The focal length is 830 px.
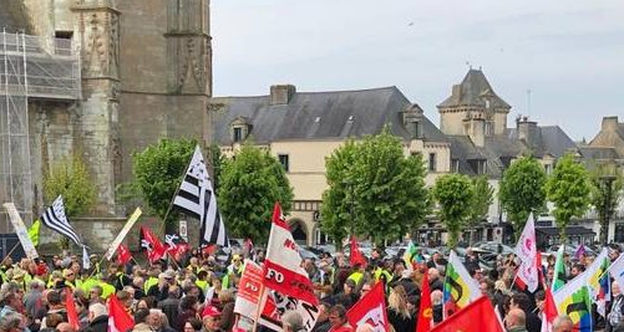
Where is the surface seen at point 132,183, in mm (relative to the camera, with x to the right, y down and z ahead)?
(-8029, 779, 36826)

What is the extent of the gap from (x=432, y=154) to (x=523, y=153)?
1421cm

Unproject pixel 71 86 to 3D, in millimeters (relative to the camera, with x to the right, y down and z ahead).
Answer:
(-10290, -3412, 35245)

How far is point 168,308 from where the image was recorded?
11.0 meters

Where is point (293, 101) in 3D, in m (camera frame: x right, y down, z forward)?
(-1.37, -4.71, 60.50)

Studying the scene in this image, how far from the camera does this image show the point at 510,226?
208 ft

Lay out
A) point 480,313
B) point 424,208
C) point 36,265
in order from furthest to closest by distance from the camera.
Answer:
point 424,208 > point 36,265 > point 480,313

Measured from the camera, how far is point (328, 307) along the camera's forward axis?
9367 mm

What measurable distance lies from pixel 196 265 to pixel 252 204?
20859mm

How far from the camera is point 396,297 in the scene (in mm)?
10702

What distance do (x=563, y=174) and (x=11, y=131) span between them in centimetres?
3312

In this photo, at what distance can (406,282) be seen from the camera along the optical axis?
13418 millimetres

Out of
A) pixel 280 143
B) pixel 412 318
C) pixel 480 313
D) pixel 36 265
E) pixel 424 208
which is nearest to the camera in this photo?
pixel 480 313

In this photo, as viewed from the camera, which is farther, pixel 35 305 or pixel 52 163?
pixel 52 163

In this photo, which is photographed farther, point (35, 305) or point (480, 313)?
point (35, 305)

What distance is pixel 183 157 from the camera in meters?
35.4

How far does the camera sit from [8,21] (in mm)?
36691

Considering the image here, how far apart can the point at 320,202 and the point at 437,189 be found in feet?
31.4

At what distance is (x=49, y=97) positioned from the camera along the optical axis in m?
34.4

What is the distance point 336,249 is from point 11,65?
19914 millimetres

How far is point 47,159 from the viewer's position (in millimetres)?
35517

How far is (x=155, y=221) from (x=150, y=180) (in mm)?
3651

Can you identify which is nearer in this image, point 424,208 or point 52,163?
point 52,163
